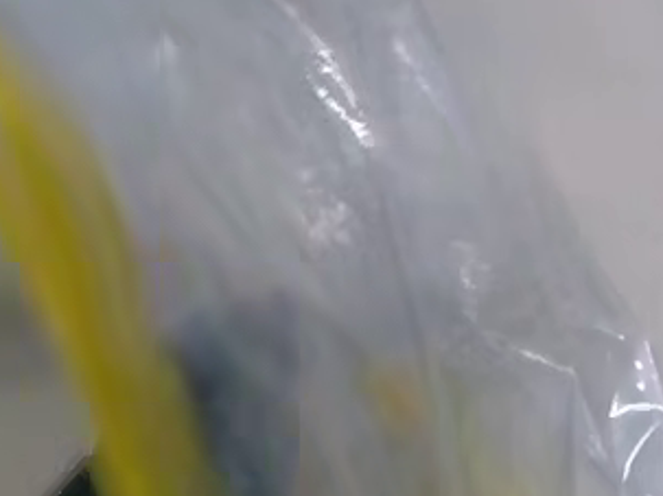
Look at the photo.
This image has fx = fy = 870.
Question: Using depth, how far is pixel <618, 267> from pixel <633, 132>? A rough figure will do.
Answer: 63 millimetres.

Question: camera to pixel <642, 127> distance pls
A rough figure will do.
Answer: 276 millimetres.

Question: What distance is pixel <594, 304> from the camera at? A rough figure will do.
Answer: 213 millimetres.

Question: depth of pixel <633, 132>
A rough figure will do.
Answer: 269 millimetres.

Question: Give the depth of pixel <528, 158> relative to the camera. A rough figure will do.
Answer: 220 millimetres.

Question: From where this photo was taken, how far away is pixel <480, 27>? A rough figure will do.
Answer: 232 millimetres.

